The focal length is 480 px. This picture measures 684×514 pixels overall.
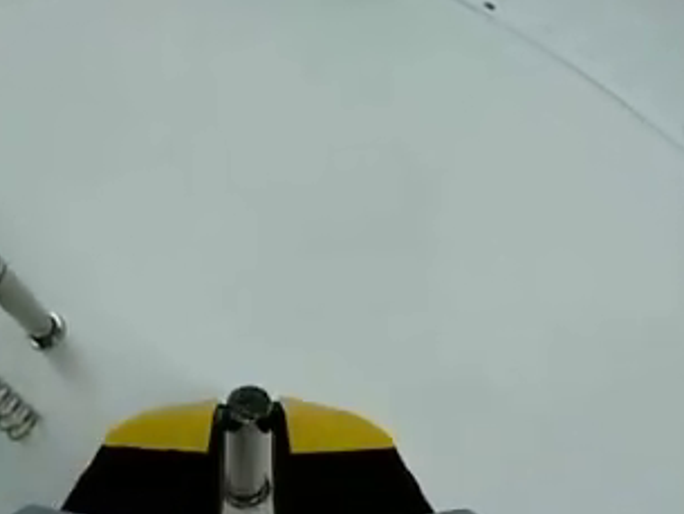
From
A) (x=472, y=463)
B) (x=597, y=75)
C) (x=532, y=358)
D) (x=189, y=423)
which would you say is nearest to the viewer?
(x=189, y=423)

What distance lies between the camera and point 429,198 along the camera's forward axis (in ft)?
0.762

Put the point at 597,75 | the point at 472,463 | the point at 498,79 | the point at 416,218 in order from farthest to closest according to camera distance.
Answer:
1. the point at 597,75
2. the point at 498,79
3. the point at 416,218
4. the point at 472,463

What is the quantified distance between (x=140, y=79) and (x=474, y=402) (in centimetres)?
23.4

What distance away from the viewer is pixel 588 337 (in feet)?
0.699

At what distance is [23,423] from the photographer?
0.452 ft

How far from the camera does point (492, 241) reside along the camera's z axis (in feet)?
0.747

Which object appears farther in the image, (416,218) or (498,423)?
(416,218)

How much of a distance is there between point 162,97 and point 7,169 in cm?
9.1

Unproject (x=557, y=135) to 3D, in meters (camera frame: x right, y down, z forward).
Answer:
(0.146, -0.073, 0.285)

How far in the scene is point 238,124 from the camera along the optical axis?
0.755 feet

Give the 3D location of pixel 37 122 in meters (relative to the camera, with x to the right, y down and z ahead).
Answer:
(-0.158, -0.069, 0.204)

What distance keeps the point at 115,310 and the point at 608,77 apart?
0.413 m

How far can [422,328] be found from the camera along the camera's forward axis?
0.645 ft

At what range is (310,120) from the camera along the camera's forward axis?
0.242m

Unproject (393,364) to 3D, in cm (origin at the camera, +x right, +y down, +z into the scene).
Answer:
(2.2, 4.3, 18.6)

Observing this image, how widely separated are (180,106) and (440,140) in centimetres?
14.3

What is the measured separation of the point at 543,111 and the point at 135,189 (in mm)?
263

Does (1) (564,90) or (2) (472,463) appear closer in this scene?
(2) (472,463)

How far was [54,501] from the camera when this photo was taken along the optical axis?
0.424 ft

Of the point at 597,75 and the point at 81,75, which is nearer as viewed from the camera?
the point at 81,75

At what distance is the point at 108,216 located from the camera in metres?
0.189

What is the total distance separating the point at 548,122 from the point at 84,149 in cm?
28.3
